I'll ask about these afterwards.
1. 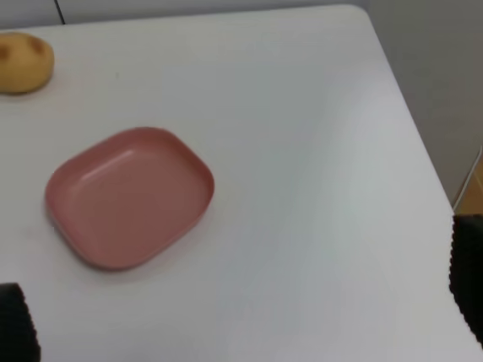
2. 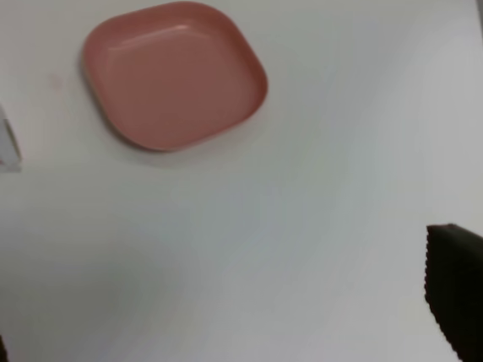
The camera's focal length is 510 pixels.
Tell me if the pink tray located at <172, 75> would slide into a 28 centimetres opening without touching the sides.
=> Yes
